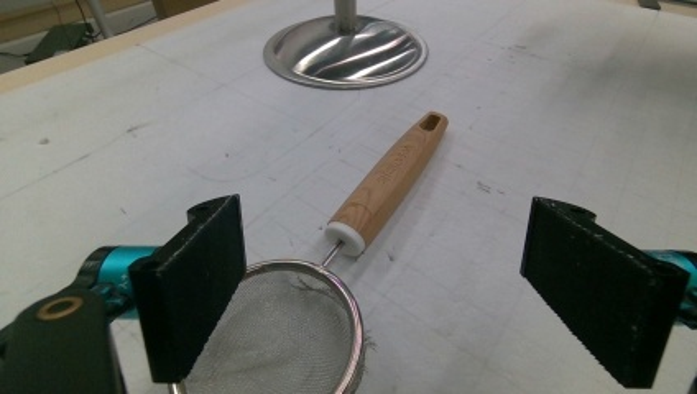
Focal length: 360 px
the handle @ <359, 219> - width: 2.1 cm
